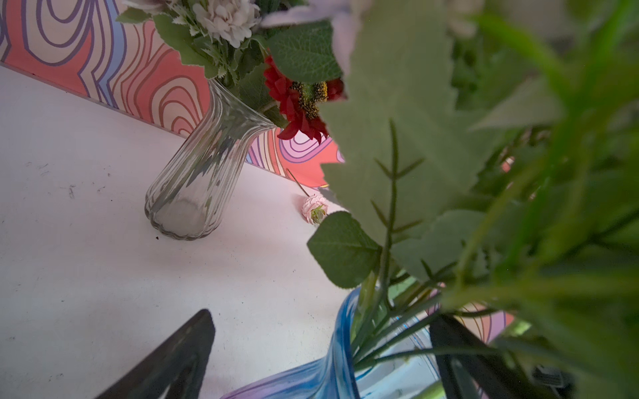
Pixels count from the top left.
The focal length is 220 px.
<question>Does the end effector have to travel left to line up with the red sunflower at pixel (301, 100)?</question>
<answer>yes</answer>
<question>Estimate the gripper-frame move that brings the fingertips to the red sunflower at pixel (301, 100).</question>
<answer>left: 16 mm, then up: 70 mm, then forward: 146 mm</answer>
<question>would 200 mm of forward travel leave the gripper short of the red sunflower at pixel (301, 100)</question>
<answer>no</answer>
